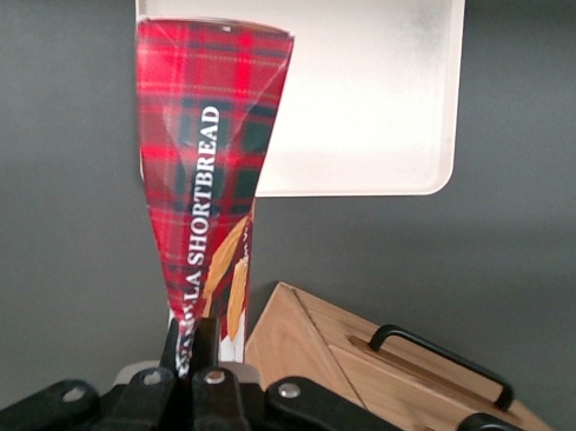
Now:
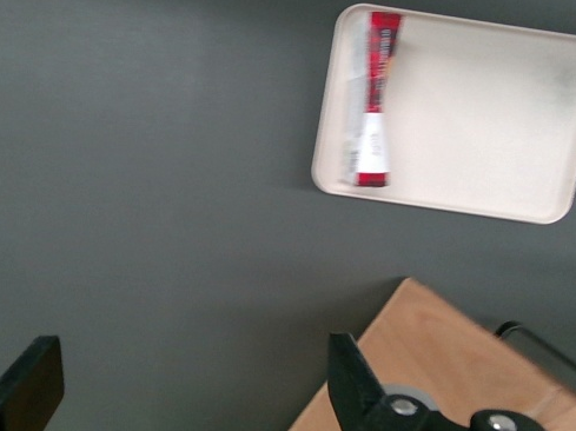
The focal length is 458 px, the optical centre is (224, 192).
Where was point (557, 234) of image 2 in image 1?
[445, 203]
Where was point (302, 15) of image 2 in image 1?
out of view
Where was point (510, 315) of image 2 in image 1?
[408, 304]
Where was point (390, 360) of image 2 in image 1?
hidden
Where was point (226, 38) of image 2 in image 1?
[5, 26]
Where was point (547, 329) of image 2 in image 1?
[451, 313]
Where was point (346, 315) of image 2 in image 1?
hidden
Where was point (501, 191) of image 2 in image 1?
[372, 163]
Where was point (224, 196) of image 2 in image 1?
[43, 219]
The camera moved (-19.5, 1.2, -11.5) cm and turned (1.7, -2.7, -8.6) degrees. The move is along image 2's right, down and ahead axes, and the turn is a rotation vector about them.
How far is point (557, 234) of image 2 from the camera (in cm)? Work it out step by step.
Match in image 1: (445, 203)
Lens distortion: small
Corrected for the turn = (445, 203) rotated by (-1.7, 2.7, 8.6) degrees = (467, 252)
Parallax in x = 467 - 557 = -90 px
Pixels from centre = 467 - 224 = 243 px
Depth = (focal length * move right - pixels from centre * move ahead) / parallax = (458 * (-19.5) - 243 * (-11.5)) / (-90) = (-8931 - (-2794.5)) / (-90) = -6136.5 / (-90) = 68.2 cm
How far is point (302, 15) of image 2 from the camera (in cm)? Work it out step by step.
Match in image 1: out of view, so can't triangulate
Depth ≈ 63.5 cm
